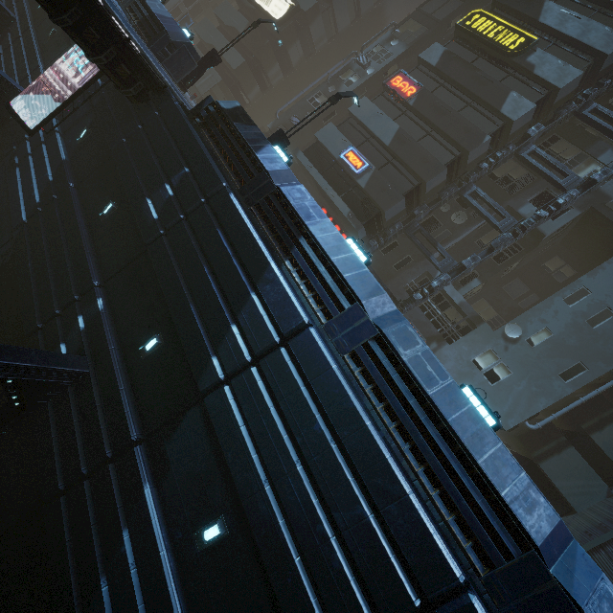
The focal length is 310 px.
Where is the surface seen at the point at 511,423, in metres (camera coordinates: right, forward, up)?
(10.91, 16.28, -6.23)

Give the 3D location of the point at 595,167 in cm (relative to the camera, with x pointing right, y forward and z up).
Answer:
(1771, 1880, 855)

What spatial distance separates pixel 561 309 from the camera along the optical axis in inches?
672

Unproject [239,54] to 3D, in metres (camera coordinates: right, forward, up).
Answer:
(-6.97, 32.09, 26.43)

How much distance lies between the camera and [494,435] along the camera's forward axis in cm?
689

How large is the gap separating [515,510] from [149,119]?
17.8m

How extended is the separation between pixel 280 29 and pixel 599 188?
31882mm

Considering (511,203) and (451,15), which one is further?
(451,15)

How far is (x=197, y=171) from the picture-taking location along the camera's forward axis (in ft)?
36.6

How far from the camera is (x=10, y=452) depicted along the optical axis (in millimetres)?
10352

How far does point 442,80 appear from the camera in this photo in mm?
20922

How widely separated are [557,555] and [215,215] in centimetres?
1214

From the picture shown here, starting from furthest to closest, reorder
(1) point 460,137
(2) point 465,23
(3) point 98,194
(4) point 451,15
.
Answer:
(4) point 451,15
(2) point 465,23
(1) point 460,137
(3) point 98,194

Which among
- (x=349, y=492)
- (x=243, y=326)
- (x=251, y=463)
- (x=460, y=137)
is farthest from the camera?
(x=460, y=137)

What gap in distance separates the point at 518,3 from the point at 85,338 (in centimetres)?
3193

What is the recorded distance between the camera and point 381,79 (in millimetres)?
25391

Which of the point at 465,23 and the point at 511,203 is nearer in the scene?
the point at 511,203

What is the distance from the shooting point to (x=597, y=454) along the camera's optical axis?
16.3m

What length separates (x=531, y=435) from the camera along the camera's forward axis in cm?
1708

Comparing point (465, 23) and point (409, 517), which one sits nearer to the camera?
point (409, 517)

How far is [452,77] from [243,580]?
90.6 ft

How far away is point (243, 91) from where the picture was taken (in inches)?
1346

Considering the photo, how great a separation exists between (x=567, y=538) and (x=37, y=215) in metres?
20.8
